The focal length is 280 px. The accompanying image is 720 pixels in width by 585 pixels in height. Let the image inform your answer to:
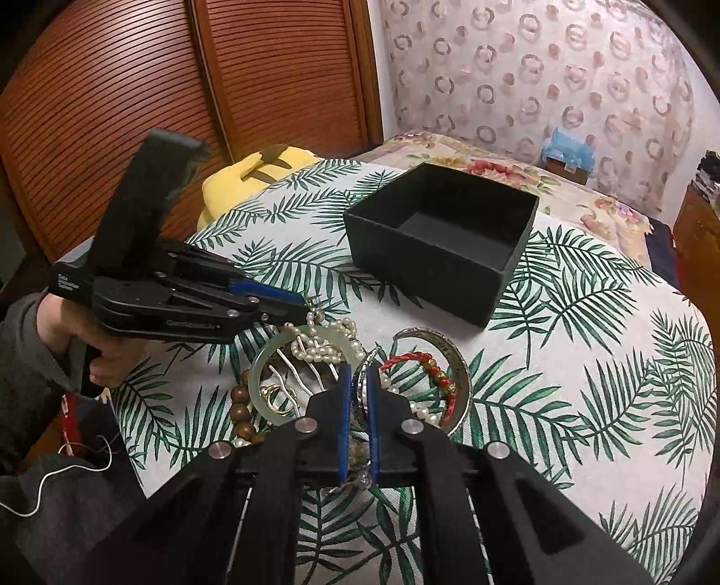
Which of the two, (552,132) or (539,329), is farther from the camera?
(552,132)

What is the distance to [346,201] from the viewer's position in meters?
0.34

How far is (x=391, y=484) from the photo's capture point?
66mm

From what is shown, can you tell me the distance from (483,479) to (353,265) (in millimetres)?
213

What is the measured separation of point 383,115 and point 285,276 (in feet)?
7.48

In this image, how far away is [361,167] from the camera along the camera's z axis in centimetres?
40.8

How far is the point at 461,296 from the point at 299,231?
0.20 meters

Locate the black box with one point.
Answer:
(450, 243)

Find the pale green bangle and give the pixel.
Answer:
[266, 360]

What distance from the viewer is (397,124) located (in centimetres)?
198.6

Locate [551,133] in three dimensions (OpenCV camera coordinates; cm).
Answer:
(131.0, -115.8, 127.3)

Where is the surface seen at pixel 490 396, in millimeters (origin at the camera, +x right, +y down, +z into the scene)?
(84, 59, 155)

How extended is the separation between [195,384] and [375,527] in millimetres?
168

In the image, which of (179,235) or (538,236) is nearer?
(538,236)

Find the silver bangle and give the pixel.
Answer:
(455,373)

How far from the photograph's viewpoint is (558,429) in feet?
0.42

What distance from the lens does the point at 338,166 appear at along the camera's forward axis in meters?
0.43

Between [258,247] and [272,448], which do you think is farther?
[258,247]

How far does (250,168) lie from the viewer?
62.8 cm

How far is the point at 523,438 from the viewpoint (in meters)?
0.13
